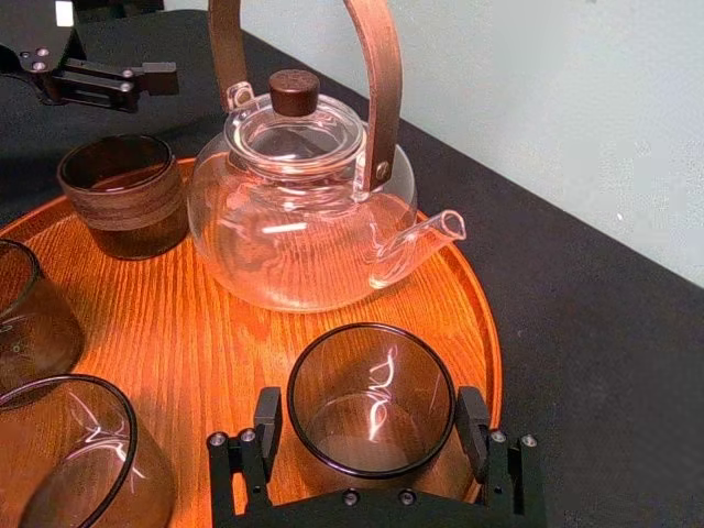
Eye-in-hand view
<question>Is the surface at column 486, row 136 nearer the camera than the surface at column 612, row 119, or is it the reverse?</question>
<answer>The surface at column 612, row 119</answer>
<question>Using depth, how far is the surface at column 458, row 375 from the surface at column 507, row 372 (inches)?</question>
<answer>1.2 inches</answer>
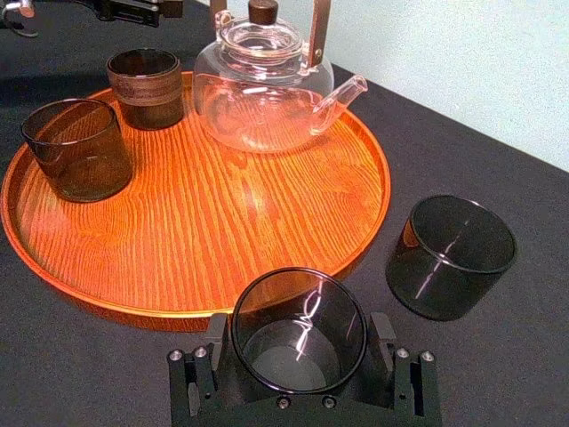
<question>Is the surface at column 470, row 221 nearer the camera than the surface at column 297, row 224, or is it the reverse?</question>
<answer>The surface at column 470, row 221</answer>
<question>Using depth, how far is the surface at column 297, row 224 from the surface at column 436, row 139 (inches)?</question>
<answer>8.6 inches</answer>
